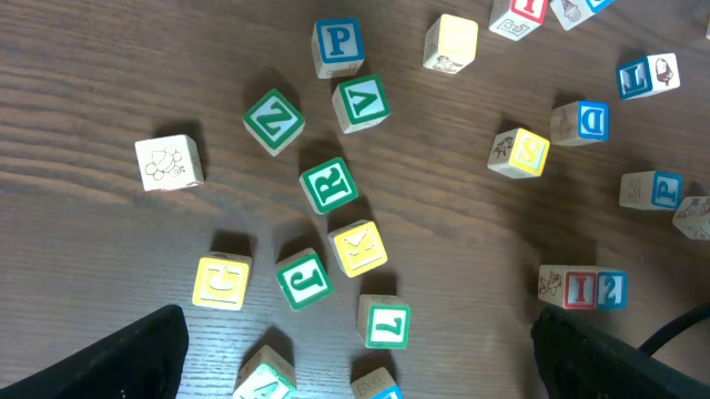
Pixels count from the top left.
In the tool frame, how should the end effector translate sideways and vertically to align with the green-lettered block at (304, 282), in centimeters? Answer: Left 3.4 cm, then down 8.0 cm.
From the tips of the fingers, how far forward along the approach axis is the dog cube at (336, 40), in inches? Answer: Approximately 7.7 in.
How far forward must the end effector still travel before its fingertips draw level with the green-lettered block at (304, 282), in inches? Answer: Approximately 4.6 in.
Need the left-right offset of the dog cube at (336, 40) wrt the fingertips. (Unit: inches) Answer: Left 0.5 in.
